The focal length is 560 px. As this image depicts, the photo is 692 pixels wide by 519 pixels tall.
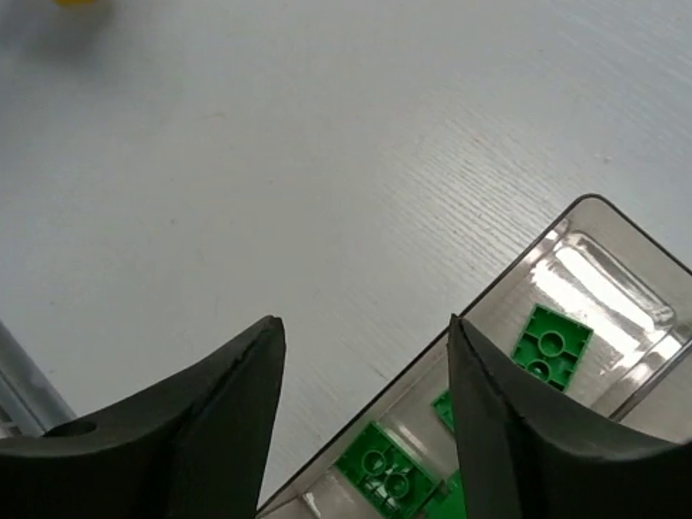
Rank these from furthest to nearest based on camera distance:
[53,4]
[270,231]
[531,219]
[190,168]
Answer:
[53,4], [190,168], [270,231], [531,219]

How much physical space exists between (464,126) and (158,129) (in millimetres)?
211

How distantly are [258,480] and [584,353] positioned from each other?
0.724 ft

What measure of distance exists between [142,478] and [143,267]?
1.080ft

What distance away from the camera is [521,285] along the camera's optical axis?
1.000ft

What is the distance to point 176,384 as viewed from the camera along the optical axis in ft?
0.324

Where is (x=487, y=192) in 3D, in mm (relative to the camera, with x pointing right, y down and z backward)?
(83, -39, -321)

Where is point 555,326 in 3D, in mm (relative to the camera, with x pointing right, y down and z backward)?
(106, 34, -273)

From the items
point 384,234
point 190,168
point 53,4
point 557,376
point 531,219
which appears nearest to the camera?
point 557,376

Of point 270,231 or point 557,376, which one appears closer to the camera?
point 557,376

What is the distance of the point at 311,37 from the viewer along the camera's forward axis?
37.5 centimetres

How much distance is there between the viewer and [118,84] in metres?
0.413

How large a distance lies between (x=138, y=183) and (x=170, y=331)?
106mm

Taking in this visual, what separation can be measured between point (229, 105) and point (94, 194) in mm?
114

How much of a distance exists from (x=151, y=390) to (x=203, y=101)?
0.326 m

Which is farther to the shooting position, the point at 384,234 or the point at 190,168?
the point at 190,168

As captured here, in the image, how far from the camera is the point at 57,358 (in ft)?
1.252

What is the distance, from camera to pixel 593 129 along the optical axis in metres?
0.310

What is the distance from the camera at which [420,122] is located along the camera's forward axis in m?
0.341

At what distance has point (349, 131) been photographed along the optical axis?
0.354 meters

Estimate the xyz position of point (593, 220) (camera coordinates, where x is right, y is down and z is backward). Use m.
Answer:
(0.138, -0.022, -0.300)

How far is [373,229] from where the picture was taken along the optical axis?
337 mm

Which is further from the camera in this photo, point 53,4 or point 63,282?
point 53,4
